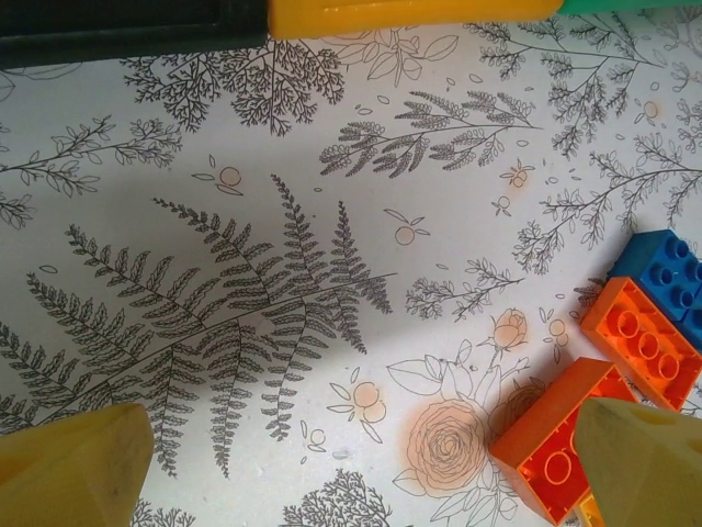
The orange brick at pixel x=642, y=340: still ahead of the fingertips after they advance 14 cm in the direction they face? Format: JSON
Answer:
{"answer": false}
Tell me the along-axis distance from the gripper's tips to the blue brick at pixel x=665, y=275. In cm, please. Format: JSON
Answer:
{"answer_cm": 10.9}
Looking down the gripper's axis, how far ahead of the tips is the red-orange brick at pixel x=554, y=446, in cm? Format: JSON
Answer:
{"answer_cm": 5.3}
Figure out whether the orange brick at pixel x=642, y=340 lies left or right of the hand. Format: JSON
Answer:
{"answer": "right"}
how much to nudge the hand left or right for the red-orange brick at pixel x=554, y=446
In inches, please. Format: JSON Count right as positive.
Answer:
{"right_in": 3.1}
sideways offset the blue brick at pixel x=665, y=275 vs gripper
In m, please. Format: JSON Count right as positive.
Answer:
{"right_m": 0.144}
